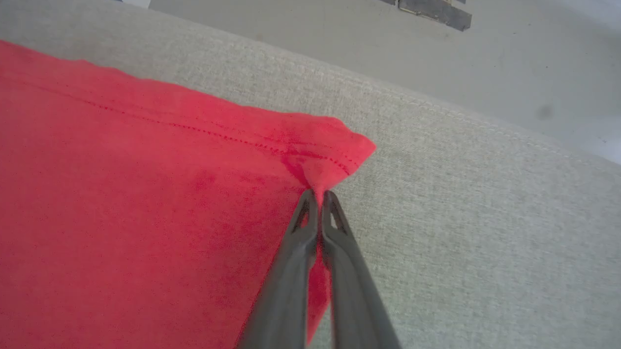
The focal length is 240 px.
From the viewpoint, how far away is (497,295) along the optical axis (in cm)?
14.8

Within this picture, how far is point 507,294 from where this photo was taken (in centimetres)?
14.9

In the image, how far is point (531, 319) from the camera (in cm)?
14.8

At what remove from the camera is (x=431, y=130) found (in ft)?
0.445

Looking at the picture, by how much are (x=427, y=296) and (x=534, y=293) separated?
0.080m

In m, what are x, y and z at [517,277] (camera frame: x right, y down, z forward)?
(0.133, 0.067, 0.152)

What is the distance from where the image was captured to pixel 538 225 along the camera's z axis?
0.546ft

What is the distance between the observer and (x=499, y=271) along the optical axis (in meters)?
0.153

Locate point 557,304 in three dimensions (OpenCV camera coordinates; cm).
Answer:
(16.3, 8.6, 15.3)

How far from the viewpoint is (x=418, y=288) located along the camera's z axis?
0.133m

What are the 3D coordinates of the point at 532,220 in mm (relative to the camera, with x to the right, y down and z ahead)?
(154, 32, 165)

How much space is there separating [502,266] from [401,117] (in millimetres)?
119

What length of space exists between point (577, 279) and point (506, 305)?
0.207ft

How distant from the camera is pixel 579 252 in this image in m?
0.162

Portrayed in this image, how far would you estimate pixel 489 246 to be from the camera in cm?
15.8

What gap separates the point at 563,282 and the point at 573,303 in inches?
0.66
